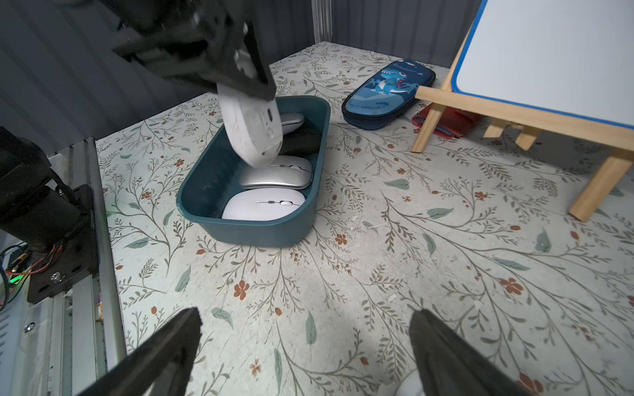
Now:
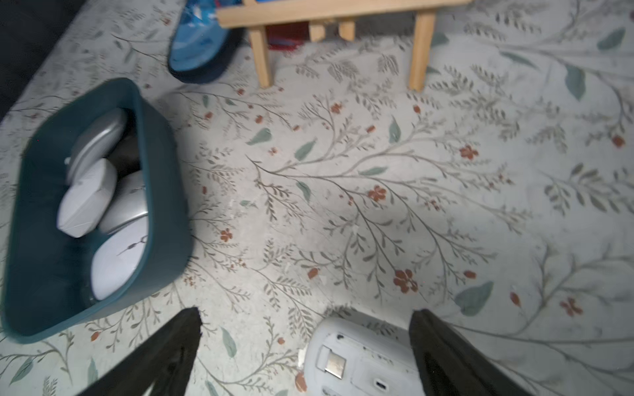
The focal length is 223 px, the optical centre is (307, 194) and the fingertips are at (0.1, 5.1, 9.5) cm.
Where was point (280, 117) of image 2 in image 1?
[421, 178]
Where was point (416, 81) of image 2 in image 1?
[581, 211]
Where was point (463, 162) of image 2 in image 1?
[631, 310]
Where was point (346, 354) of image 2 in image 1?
out of view
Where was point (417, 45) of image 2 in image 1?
[598, 180]
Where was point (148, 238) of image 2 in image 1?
[300, 203]
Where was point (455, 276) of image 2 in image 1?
out of view
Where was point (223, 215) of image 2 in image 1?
[343, 223]
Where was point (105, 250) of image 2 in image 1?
[243, 196]
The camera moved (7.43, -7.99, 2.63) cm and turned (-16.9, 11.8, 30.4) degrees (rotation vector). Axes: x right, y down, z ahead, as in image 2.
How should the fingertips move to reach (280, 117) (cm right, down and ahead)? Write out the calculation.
Same point in image 1: (421, 178)
Lens distortion: small
With the camera's turn undone = (421, 178) rotated by (16.9, -11.8, -30.4) degrees = (337, 68)
Disparity in x = 337 - 280 = 57 px
Pixels from centre = 337 - 307 = 30 px
Depth = (focal length · move right - pixels from centre · move ahead) / disparity = (223 · 7.43 - 30 · 2.63) / 57 = (1656.89 - 78.9) / 57 = 1577.99 / 57 = 27.7 cm
Right of the camera ≈ -3.4 cm
Down from the camera ≈ -8.9 cm
From the fingertips = (right, down, depth) - fingertips = (-3.4, -8.9, 27.7) - (0.1, 5.1, 9.5) = (-3.5, -14.0, 18.2) cm
Between the fingers? no
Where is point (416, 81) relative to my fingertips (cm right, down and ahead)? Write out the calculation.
Same point in image 1: (581, 211)
Lens distortion: small
With the camera's turn undone = (581, 211) rotated by (16.9, -11.8, -30.4) degrees = (469, 32)
Disparity in x = 469 - 416 = 53 px
Pixels from centre = 469 - 307 = 162 px
Depth = (focal length · move right - pixels from centre · move ahead) / disparity = (223 · 7.43 - 162 · 2.63) / 53 = (1656.89 - 426.06) / 53 = 1230.83 / 53 = 23.2 cm
Right of the camera ≈ 11.4 cm
Down from the camera ≈ -11.0 cm
From the fingertips = (right, down, depth) - fingertips = (11.4, -11.0, 23.2) - (0.1, 5.1, 9.5) = (11.3, -16.1, 13.7) cm
Between the fingers? no
